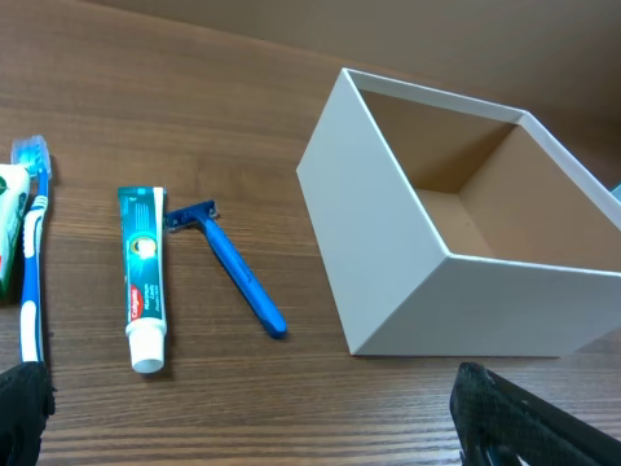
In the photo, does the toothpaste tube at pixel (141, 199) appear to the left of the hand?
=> yes
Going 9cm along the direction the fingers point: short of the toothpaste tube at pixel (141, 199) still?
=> yes
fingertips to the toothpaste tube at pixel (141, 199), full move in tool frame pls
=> 7.7cm to the left, 3.4cm down and 19.9cm forward
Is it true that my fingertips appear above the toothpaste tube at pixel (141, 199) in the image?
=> no
